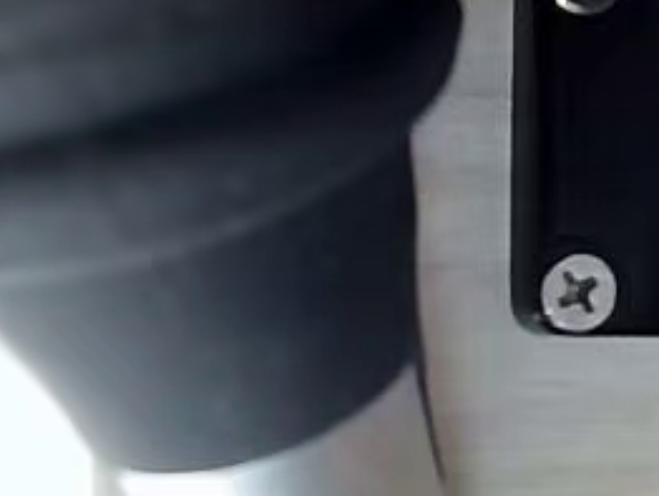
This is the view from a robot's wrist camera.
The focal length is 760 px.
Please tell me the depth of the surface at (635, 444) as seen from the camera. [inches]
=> About 4 in.
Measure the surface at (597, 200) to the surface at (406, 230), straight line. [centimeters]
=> About 3 cm.
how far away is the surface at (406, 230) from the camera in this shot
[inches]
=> About 3 in.
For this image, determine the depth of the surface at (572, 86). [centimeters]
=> About 9 cm.
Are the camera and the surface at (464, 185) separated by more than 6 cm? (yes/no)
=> Yes.
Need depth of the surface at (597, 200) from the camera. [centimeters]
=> About 9 cm.
